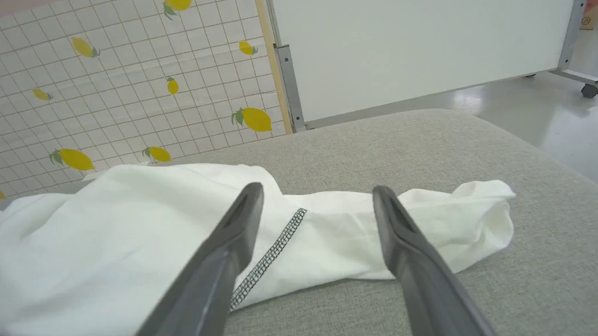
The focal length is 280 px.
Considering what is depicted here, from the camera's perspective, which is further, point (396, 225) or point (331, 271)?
point (331, 271)

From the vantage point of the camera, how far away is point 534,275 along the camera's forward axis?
7.17 inches

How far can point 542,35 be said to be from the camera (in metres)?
1.028

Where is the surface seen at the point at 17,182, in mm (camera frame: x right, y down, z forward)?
(-936, 48, 908)

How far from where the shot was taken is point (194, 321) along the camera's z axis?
6.3 cm

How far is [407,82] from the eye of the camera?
1.075m

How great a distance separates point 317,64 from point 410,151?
0.765m

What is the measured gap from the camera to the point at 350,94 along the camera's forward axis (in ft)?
3.524

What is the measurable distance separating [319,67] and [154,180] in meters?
0.898

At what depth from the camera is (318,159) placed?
33.3 cm

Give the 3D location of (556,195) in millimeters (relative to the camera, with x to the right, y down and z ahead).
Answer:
(238, 25, 242)

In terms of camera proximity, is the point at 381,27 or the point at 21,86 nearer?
the point at 21,86

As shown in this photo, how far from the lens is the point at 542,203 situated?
0.773 feet

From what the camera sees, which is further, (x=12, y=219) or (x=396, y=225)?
(x=12, y=219)

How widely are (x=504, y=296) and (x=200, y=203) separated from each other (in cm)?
21.7

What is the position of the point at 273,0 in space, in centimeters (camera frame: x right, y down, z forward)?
(-8.1, -53.4, 87.4)

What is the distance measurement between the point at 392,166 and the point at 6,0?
0.973m

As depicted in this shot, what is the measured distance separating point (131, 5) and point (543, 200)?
894mm

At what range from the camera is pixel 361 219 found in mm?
201

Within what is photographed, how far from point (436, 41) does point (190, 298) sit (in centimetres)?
119.0

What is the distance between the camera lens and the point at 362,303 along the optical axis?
17.9 cm

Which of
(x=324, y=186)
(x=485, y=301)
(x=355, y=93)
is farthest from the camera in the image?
(x=355, y=93)

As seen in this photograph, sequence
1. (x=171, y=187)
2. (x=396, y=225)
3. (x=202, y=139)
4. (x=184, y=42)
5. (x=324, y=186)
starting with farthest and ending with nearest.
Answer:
(x=202, y=139)
(x=184, y=42)
(x=324, y=186)
(x=171, y=187)
(x=396, y=225)
